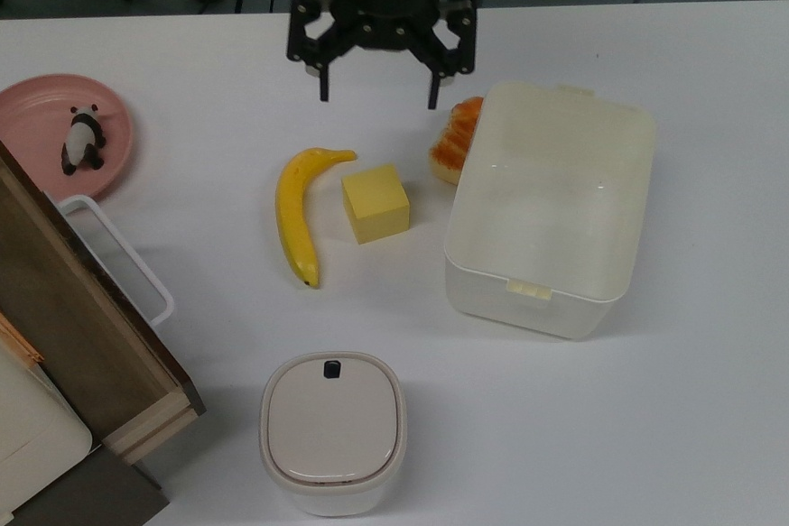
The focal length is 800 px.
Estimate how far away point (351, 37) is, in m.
0.62
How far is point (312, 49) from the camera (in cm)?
64.8
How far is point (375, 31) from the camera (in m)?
0.62
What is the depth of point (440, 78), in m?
0.67
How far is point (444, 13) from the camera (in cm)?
61.7
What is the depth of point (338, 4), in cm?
60.4
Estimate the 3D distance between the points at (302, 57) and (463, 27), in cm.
13.1
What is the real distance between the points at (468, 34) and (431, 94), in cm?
6.9
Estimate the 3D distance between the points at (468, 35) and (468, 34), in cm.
0.1
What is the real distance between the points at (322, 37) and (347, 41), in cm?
3.8
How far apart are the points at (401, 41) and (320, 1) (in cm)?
6.8
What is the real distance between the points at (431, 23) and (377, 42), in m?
0.05
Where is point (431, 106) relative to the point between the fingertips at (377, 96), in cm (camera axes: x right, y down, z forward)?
4.6, 1.0, -0.7
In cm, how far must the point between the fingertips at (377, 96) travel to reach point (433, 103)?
5.0
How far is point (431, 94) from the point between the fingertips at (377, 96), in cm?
5.0
